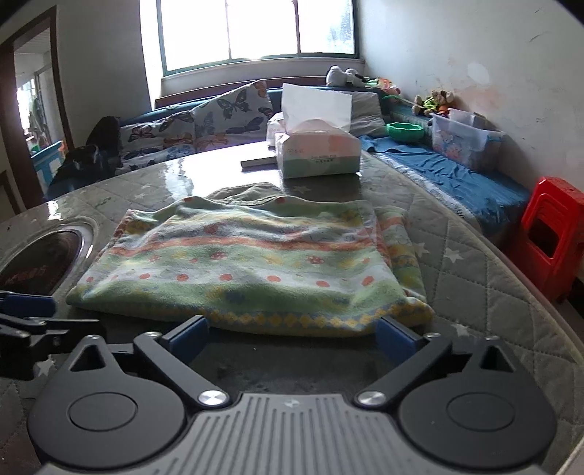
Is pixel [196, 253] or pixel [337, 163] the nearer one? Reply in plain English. Pixel [196, 253], by the look of it.
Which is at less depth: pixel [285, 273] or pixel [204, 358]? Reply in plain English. Should be pixel [204, 358].
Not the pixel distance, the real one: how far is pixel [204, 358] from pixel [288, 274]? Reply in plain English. Around 8.6 cm, point to point.
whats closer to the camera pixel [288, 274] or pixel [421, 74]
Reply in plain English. I'd say pixel [288, 274].
